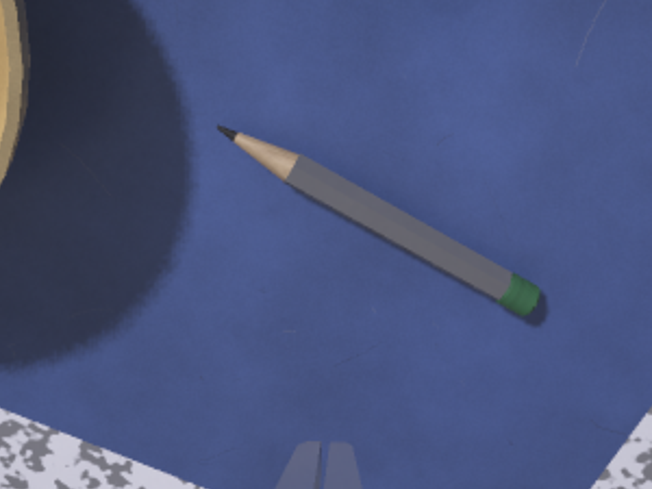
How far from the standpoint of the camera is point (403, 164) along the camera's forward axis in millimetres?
232

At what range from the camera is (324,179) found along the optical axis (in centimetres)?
22.7

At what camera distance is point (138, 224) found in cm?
24.8

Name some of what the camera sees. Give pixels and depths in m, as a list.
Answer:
- pencil [392, 224]: 0.229 m

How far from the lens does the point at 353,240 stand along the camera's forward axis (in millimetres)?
243

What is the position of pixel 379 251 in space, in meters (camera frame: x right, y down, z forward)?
(0.016, 0.002, 0.244)

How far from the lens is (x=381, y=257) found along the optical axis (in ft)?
0.804

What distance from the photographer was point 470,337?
254 mm

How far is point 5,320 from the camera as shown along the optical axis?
26.7 cm

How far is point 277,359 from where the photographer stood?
26.4 cm

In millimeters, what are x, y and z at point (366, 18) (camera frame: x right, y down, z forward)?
(11, -61, 215)
